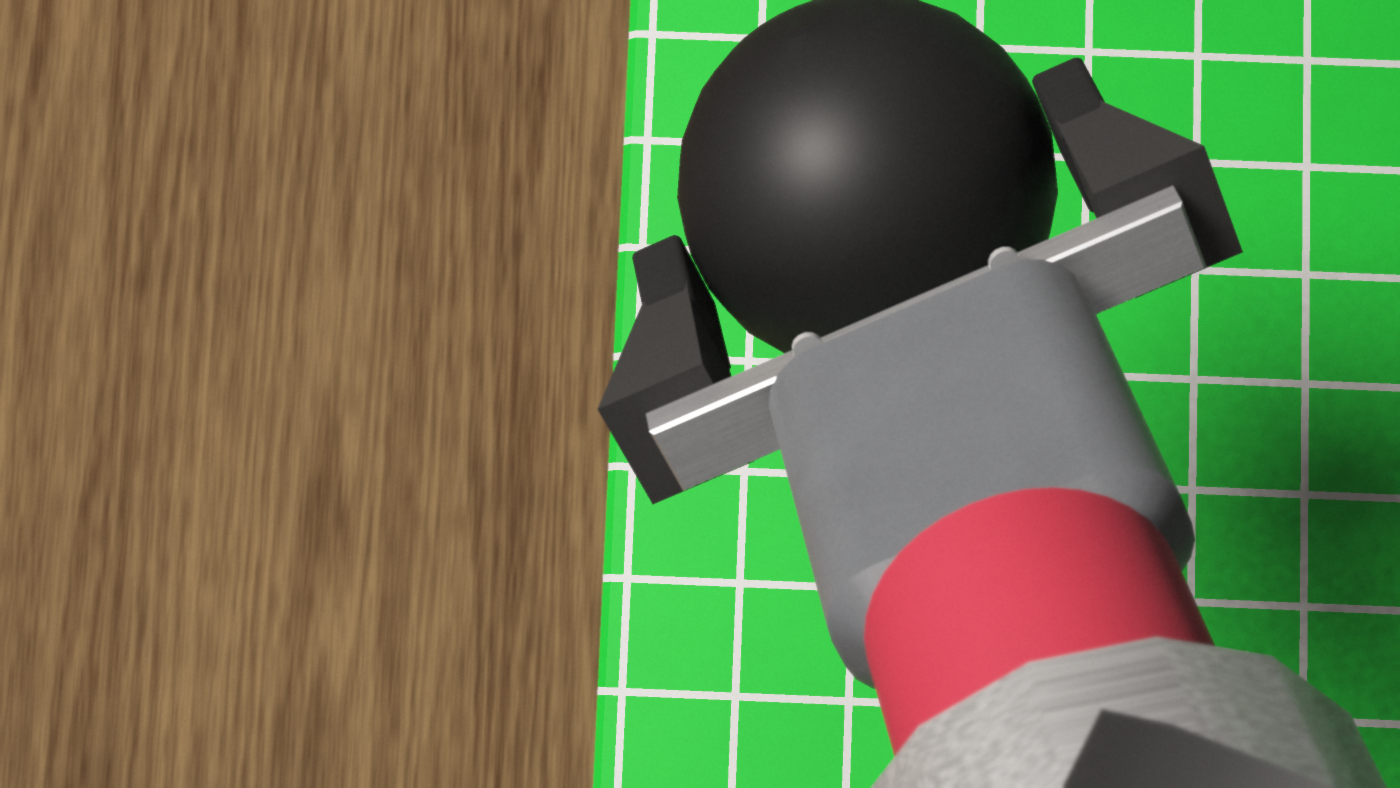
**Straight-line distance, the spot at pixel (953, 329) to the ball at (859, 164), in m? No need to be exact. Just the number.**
0.04

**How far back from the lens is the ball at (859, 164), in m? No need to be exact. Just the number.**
0.43

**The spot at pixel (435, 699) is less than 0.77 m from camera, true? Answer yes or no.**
no

